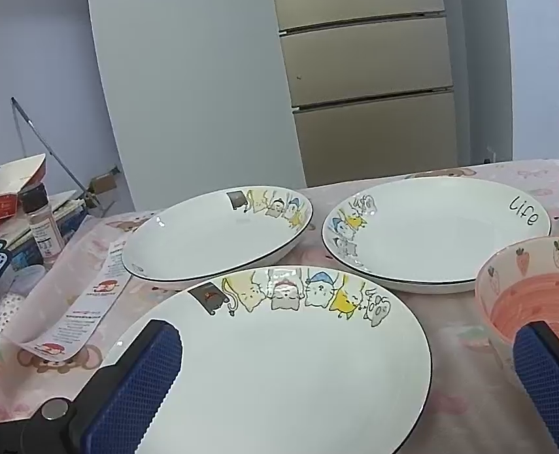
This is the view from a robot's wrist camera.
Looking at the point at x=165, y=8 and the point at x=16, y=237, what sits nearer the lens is the point at x=16, y=237.
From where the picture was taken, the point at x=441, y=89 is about 116 cm away.
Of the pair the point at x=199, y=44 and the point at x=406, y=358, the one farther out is the point at x=199, y=44.
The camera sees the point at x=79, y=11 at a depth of 307 cm.
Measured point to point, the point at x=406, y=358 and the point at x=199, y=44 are 175 cm apart.
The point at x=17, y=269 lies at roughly 44 cm from the camera.
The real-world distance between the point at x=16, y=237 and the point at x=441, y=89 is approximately 121 cm.
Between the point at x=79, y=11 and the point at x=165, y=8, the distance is 230 cm.
